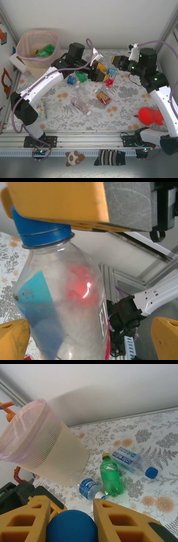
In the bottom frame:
Prompt: Would a 0.3 m slot accommodate the pink bin @ (41,445) widthwise?
Response: Yes.

Prompt: Where along the depth axis is the green bottle @ (111,475), counting from the camera?
Response: ~0.467 m.

Prompt: Estimate depth: the pink bin @ (41,445).
Response: ~0.463 m.

Prompt: Please, the length of the pink bin @ (41,445)?
Response: ~0.368 m.

